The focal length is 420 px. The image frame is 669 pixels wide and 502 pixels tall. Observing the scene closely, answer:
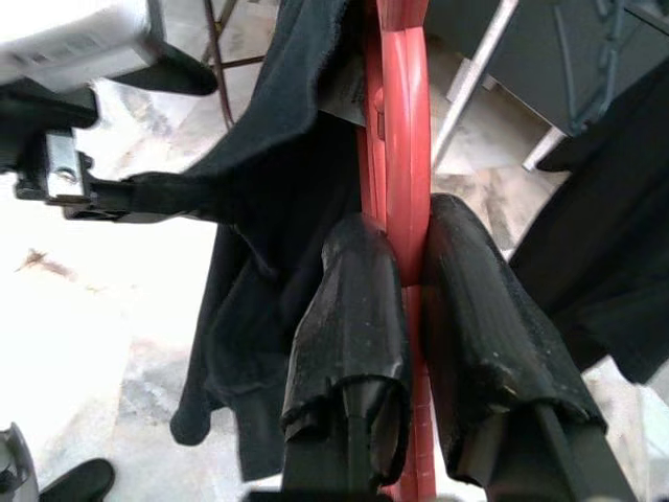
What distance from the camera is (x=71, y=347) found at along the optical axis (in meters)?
0.785

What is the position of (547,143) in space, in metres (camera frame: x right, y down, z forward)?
(0.688, -0.323, 1.352)

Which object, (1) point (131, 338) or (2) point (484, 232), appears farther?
(1) point (131, 338)

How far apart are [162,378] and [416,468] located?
81.1cm

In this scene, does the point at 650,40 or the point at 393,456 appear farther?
the point at 650,40

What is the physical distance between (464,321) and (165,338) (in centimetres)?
87.8

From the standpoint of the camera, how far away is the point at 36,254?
881 millimetres

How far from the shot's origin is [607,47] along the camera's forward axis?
1.006 m

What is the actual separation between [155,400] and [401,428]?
0.826 m

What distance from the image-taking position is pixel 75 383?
75.0 cm

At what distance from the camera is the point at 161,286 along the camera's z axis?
0.902 m

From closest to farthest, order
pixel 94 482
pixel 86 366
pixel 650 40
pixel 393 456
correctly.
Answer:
pixel 393 456 → pixel 94 482 → pixel 86 366 → pixel 650 40

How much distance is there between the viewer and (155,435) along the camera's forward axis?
2.392ft

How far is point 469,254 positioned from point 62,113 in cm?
15.4

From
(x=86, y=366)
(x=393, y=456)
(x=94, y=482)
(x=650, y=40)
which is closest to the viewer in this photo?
(x=393, y=456)

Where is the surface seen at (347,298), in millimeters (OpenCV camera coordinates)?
(2, 8, 63)

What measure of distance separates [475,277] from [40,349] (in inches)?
36.75

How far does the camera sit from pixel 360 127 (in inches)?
4.48

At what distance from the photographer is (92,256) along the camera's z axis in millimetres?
906

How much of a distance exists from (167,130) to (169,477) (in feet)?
2.948

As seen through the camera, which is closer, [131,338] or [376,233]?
[376,233]

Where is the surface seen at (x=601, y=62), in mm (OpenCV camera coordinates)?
(665, -453, 1038)

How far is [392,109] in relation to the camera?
74 mm
